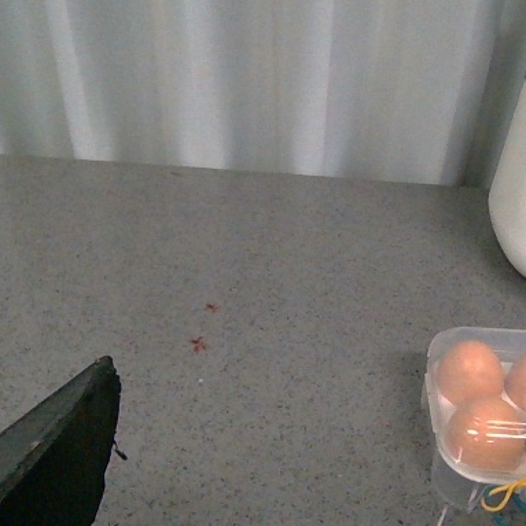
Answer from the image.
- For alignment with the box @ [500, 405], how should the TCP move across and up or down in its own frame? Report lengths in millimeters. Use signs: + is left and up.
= (-108, -153)
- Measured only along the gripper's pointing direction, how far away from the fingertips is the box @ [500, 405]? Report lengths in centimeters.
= 14.7
